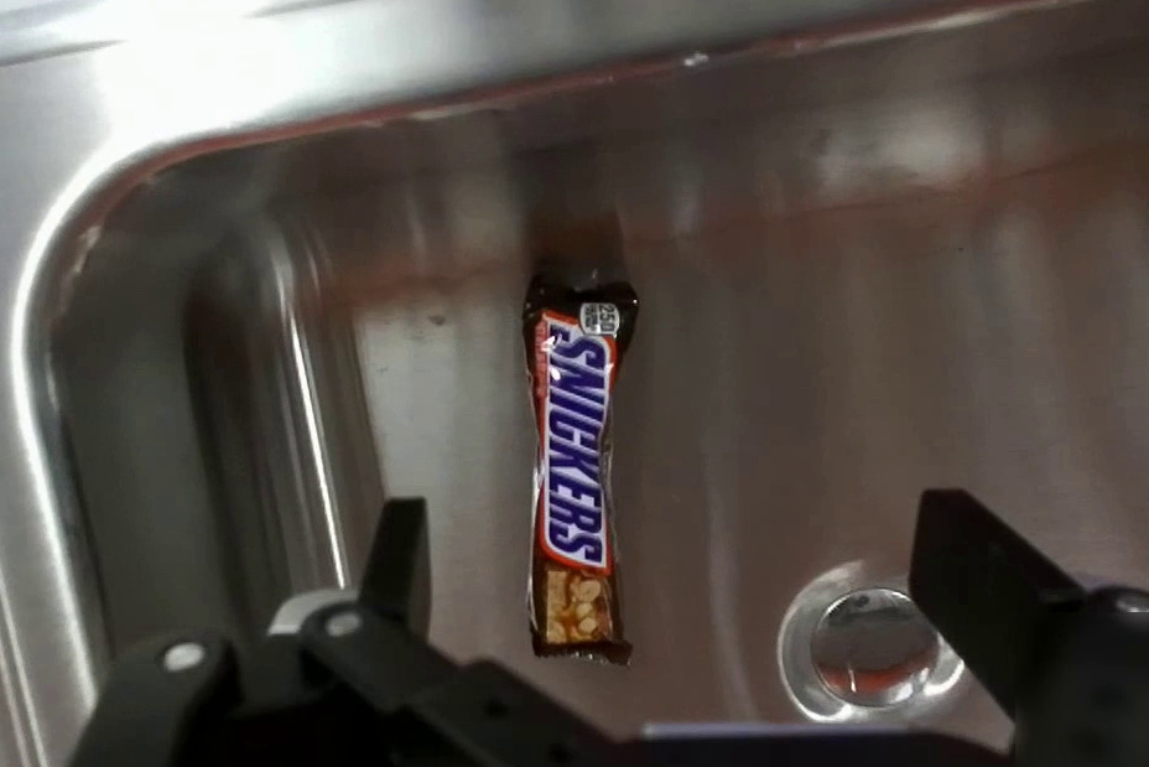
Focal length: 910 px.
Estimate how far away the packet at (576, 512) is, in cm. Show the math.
Real size: about 12.4 cm
Edges: (573, 656), (581, 289)
Apparent size = sqrt((581 - 573)^2 + (656 - 289)^2) = 367 px
Distance from the camera = focal length * real size / apparent size = 910 * 12.4 / 367 = 30.7 cm
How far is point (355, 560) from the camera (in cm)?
30.0
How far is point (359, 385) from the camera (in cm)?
31.7
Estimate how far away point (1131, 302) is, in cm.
29.2
